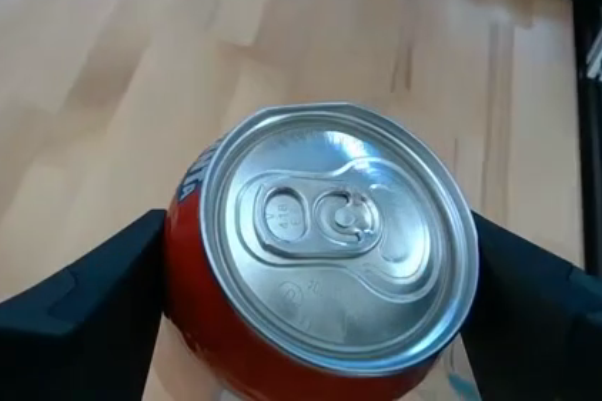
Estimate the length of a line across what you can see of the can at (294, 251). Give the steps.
Real size ≈ 5.7 cm
Edges: (166, 251), (477, 251)
Apparent size = 477 - 166 = 311 px
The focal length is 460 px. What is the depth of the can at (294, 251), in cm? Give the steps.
Depth = focal length · real size / apparent size = 460 · 5.7 / 311 = 8.4 cm
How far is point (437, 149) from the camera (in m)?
0.42
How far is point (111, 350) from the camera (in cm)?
7.0
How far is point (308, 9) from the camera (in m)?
0.48
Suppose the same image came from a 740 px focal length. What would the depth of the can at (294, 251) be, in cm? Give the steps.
Depth = focal length · real size / apparent size = 740 · 5.7 / 311 = 13.6 cm
